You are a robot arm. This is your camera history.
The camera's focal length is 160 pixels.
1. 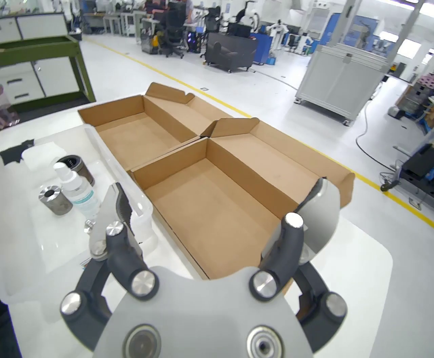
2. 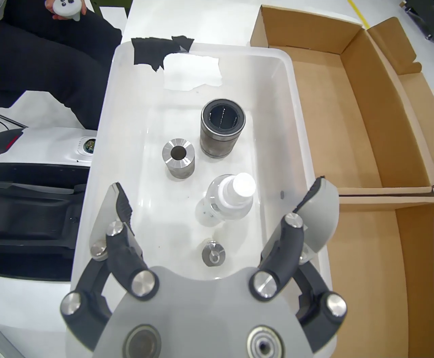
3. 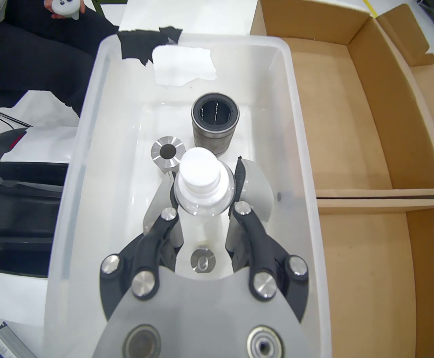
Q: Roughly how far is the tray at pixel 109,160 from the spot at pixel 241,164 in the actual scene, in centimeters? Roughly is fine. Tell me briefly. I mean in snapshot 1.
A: It comes to 28 centimeters.
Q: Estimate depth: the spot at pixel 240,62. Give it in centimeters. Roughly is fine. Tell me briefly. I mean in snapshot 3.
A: Its depth is about 19 centimeters.
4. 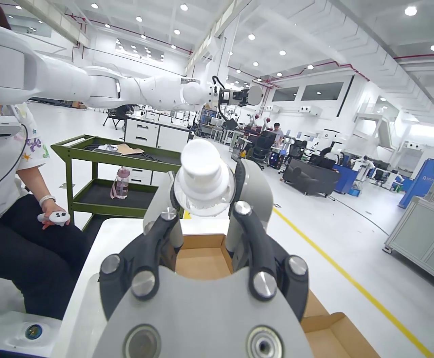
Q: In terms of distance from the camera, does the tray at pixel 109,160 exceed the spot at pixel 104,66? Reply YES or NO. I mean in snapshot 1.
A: NO
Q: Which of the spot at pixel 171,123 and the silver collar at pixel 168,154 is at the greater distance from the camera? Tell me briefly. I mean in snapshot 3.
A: The spot at pixel 171,123 is deeper.
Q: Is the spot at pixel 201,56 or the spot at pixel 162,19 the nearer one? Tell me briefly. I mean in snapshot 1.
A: That would be the spot at pixel 162,19.
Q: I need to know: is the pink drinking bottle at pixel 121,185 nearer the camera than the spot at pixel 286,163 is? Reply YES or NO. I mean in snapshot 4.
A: YES
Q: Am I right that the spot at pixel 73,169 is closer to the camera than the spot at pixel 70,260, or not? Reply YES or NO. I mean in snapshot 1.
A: NO
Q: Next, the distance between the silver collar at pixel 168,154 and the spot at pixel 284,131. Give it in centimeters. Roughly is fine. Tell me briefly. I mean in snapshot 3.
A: That's roughly 13 centimeters.
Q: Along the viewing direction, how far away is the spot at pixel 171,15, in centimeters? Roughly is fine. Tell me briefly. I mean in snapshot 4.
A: I'd estimate 419 centimeters.
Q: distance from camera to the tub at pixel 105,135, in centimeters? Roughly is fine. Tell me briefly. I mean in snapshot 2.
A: Roughly 15 centimeters from the viewpoint.
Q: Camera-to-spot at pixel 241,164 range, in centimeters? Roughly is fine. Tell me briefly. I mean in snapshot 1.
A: Depth: 38 centimeters.
